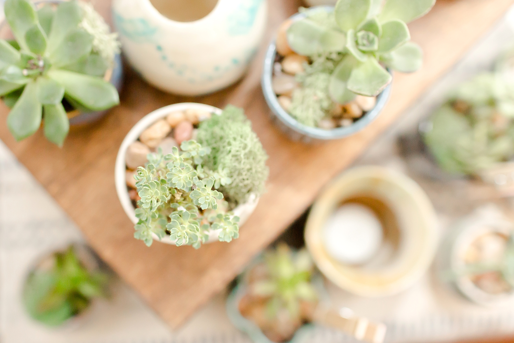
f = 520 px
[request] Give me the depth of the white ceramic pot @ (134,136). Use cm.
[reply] 24.1
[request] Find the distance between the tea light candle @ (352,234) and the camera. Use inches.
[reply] 15.2
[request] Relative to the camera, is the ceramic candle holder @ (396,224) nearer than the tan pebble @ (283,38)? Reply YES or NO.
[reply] NO
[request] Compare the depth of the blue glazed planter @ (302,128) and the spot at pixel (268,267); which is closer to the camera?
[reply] blue glazed planter @ (302,128)
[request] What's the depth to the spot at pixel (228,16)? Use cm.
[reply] 23.0
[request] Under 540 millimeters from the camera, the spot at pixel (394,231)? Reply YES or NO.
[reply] YES
